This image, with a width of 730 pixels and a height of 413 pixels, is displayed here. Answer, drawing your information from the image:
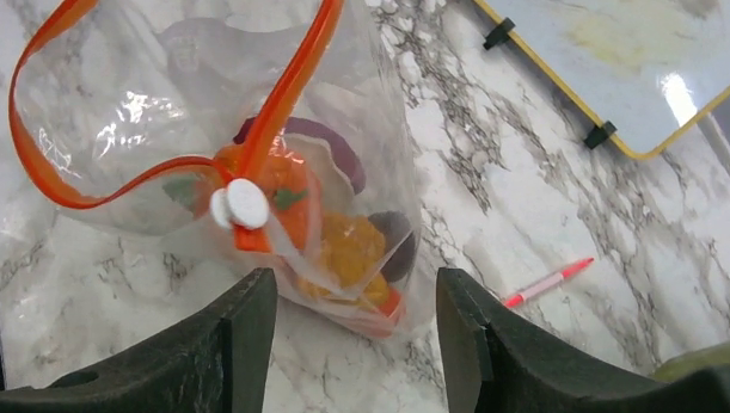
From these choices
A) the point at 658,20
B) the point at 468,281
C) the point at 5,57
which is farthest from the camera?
the point at 658,20

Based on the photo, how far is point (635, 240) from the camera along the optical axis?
49.9 centimetres

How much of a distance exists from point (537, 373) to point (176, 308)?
1.108 ft

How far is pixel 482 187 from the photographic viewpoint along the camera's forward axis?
477mm

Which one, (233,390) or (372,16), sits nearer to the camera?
(233,390)

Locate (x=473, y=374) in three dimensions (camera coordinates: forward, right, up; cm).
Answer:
(9.4, 2.0, -3.1)

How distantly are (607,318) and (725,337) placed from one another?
133 mm

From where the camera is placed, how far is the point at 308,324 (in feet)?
1.27

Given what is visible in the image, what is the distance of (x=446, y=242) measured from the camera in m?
0.44

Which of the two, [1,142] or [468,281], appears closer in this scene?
[468,281]

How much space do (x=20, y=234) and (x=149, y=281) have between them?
92mm

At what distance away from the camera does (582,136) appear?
537 mm

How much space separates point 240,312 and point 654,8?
535 millimetres

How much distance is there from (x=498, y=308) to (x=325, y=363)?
0.29 m

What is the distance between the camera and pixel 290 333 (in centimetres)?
37.9

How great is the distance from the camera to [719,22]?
473 millimetres

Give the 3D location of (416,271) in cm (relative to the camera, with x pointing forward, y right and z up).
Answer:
(42.4, 4.2, -5.3)

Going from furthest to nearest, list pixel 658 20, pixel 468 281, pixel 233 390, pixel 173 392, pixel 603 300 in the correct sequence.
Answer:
pixel 658 20, pixel 603 300, pixel 468 281, pixel 233 390, pixel 173 392

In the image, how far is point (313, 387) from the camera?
36.8 cm

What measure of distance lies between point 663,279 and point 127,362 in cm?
52.2

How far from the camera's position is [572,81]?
0.52 meters

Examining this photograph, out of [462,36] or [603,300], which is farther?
[462,36]

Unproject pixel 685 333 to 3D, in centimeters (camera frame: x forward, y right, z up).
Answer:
(46.8, 29.9, -11.9)
